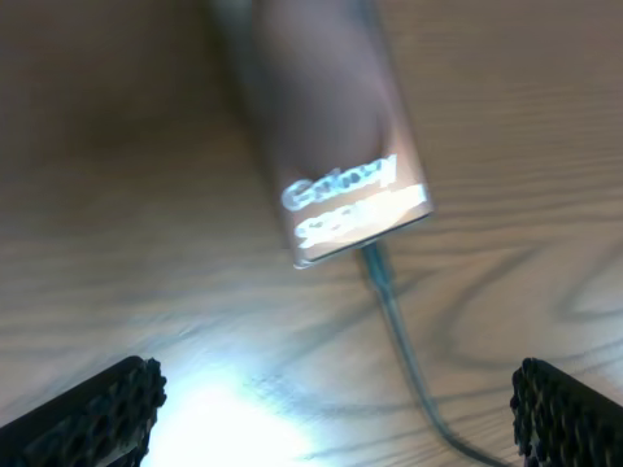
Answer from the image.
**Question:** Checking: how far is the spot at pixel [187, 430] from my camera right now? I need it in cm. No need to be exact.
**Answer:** Around 20 cm.

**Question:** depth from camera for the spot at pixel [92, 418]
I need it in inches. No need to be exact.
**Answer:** The camera is 3 in from the spot at pixel [92, 418].

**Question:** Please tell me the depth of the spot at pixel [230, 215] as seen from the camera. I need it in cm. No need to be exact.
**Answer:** Roughly 20 cm.

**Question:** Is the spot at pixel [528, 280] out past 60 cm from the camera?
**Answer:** No.

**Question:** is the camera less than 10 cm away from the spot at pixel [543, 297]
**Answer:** No.

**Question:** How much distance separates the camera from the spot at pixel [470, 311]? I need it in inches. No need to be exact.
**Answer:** The depth is 10 in.

